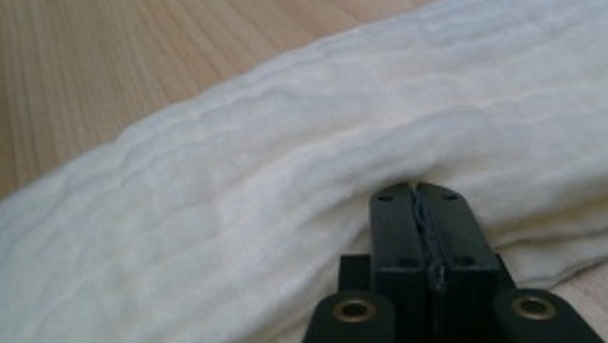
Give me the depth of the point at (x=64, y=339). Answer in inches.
Maybe 3.4 in.
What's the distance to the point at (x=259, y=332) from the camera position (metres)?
About 0.082 m.
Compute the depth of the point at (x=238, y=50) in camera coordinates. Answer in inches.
6.1 in from the camera.
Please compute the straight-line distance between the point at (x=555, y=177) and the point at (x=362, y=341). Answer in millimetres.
The distance is about 48 mm.
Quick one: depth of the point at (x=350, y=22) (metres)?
Depth: 0.151 m.
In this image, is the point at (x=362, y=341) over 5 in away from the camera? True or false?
false
